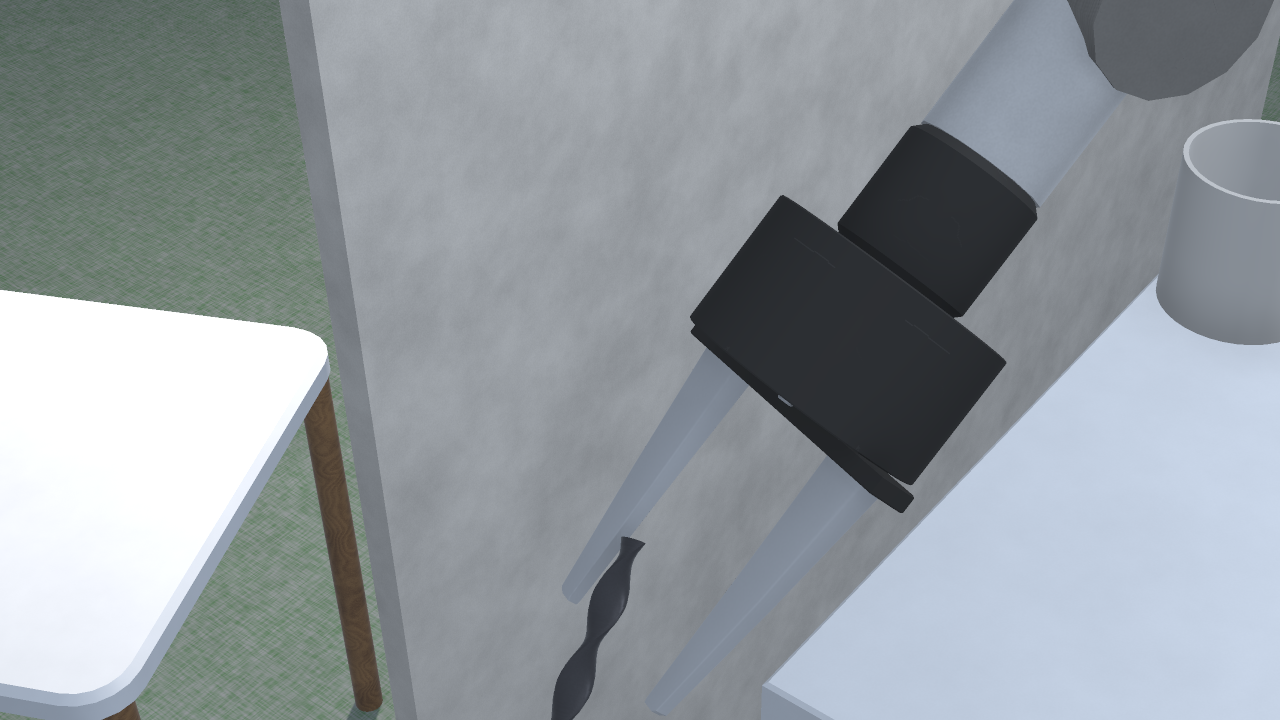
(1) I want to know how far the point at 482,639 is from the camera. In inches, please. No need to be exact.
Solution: 41
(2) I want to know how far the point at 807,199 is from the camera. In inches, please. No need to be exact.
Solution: 46
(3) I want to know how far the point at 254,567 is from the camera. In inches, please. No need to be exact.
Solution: 77
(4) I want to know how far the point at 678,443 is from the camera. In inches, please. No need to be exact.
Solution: 21
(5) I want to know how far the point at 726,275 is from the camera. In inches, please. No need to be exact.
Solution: 20
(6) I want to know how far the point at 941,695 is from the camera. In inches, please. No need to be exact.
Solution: 31
